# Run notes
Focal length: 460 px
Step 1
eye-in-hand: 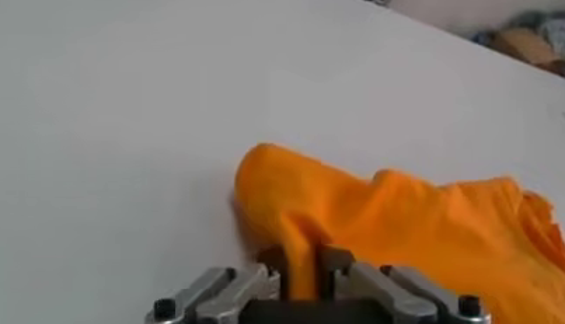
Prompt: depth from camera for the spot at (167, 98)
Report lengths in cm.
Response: 30.3 cm

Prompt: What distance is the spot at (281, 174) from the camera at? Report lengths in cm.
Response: 26.4 cm

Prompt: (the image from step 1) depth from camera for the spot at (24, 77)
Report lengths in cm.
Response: 25.9 cm

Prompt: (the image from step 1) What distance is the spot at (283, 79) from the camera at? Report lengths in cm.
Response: 38.8 cm

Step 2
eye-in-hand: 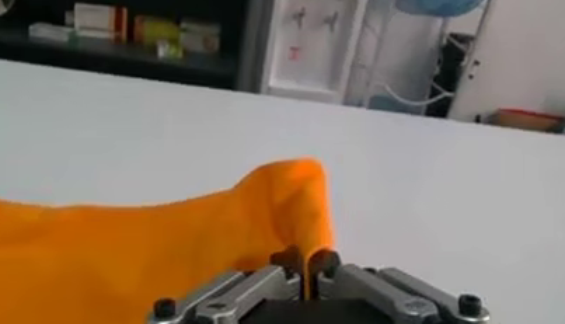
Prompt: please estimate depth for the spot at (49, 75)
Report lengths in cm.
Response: 52.5 cm

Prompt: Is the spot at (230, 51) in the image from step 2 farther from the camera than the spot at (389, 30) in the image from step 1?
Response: yes

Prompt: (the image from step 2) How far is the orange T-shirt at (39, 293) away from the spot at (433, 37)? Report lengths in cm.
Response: 183.3 cm

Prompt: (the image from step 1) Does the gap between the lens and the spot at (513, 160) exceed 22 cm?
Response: yes

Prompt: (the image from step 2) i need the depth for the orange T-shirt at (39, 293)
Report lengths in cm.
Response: 27.5 cm

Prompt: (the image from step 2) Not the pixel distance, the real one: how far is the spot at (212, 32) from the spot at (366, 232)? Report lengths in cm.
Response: 142.4 cm

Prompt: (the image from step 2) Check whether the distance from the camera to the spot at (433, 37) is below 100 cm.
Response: no

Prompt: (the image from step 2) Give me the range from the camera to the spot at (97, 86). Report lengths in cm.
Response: 52.2 cm

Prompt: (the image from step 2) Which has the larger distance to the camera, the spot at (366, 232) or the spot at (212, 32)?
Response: the spot at (212, 32)

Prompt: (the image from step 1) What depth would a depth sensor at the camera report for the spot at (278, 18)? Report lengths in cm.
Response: 47.0 cm

